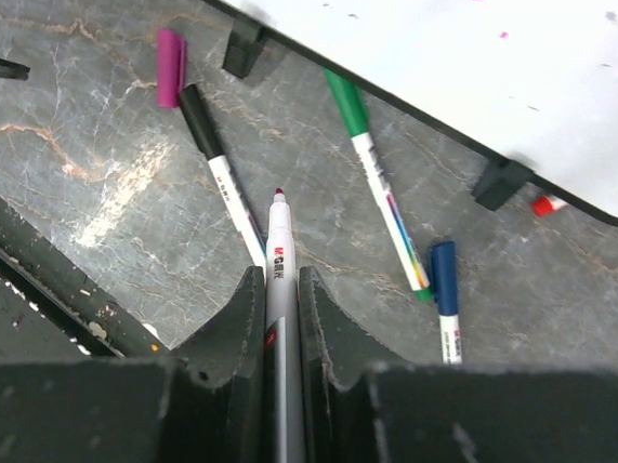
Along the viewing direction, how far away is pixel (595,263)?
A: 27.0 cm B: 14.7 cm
A: 27.0 cm
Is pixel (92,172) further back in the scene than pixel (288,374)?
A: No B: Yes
B: Yes
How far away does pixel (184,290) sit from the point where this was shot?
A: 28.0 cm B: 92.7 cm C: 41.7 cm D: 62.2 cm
A: 28.0 cm
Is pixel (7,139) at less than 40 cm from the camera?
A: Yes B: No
A: Yes
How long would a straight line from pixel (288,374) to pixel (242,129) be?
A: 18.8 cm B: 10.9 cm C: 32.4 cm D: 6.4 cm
A: 18.8 cm
